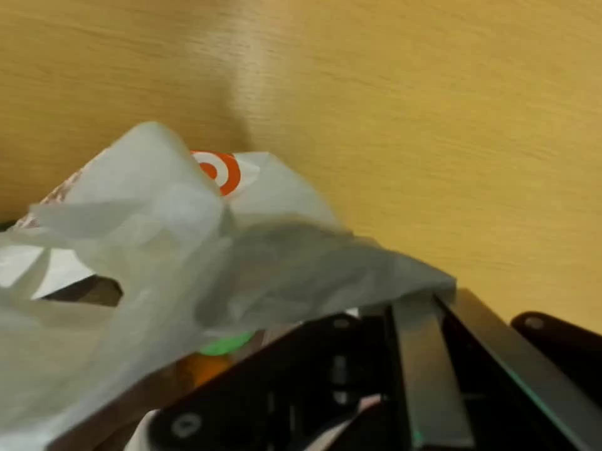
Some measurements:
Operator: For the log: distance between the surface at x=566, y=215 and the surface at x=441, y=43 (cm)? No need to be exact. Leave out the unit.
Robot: 25
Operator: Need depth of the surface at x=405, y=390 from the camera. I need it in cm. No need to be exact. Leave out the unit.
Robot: 9
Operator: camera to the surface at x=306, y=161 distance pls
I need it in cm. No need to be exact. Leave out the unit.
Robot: 37
